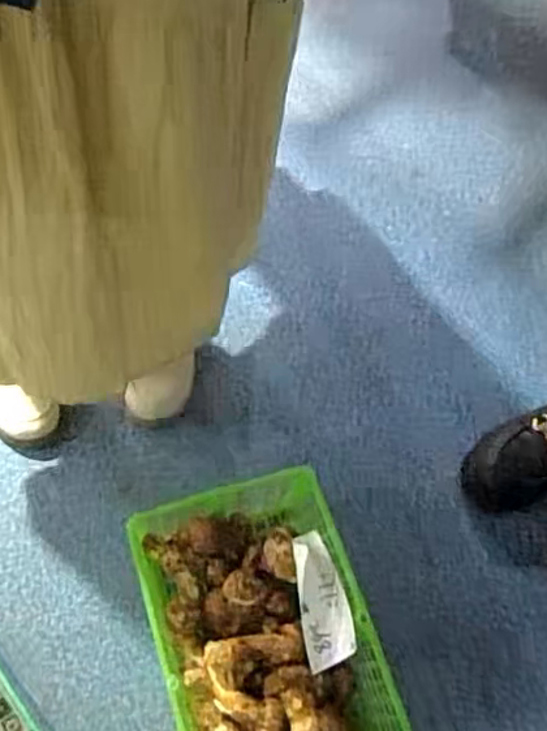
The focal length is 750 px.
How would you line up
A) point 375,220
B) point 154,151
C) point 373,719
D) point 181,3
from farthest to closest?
point 375,220
point 373,719
point 154,151
point 181,3

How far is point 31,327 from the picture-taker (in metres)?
0.678

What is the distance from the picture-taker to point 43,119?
55.6cm

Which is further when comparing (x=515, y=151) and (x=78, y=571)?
(x=515, y=151)

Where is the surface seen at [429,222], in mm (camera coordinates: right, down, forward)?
(225, -209, 1115)

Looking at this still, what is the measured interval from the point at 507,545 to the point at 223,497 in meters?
0.358

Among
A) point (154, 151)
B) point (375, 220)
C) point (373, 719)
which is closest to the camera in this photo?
point (154, 151)

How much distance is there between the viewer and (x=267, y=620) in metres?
0.826

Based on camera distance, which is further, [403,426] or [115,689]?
[403,426]

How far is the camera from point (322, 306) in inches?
40.92

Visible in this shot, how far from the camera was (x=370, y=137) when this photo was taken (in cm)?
116.0

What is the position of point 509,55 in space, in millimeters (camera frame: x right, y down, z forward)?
(397, -525, 1295)

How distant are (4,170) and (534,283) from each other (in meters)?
0.764

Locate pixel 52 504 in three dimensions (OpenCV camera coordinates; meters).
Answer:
(-0.263, 0.166, 0.884)

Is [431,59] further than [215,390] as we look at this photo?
Yes

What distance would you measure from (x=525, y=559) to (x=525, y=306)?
0.339m

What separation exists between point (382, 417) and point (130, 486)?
1.094 ft

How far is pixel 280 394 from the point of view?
3.222 ft

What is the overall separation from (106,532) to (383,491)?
0.342 m

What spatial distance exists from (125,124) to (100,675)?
1.917 feet

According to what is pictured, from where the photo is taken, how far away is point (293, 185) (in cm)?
109.4

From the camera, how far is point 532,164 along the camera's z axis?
116.4 centimetres

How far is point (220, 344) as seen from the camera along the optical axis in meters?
0.986
